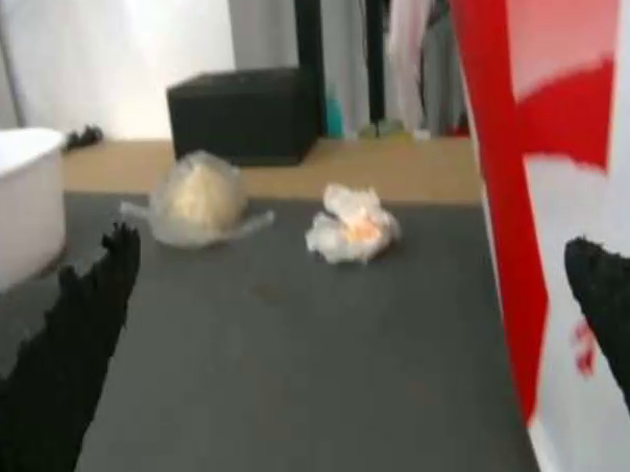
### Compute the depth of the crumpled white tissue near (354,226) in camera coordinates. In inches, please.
19.0

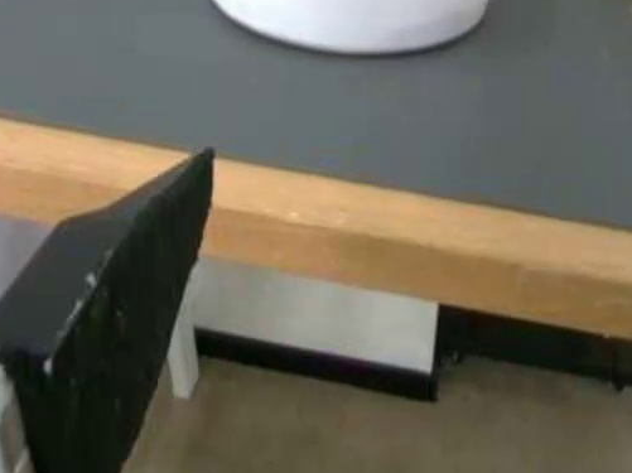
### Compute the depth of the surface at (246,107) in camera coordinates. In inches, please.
11.9

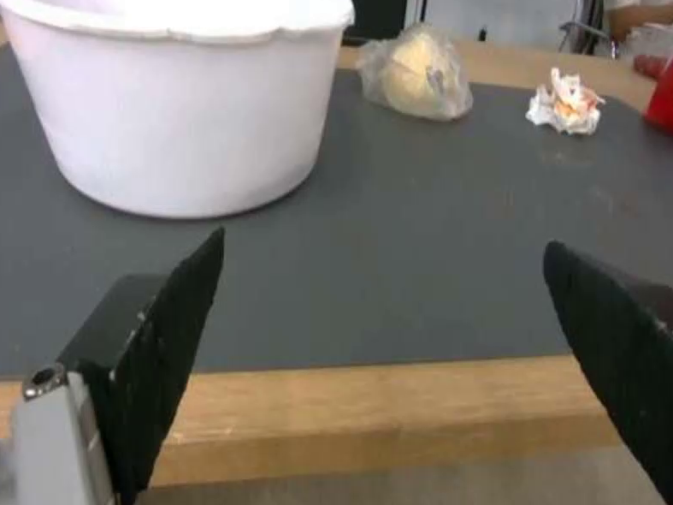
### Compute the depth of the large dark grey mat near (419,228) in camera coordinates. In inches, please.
11.3

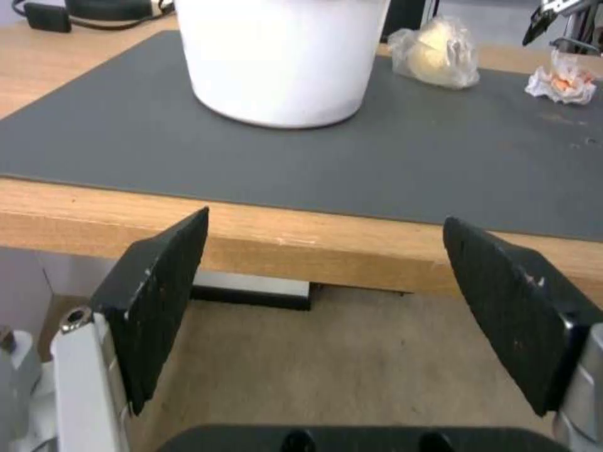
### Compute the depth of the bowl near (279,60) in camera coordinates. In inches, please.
9.3

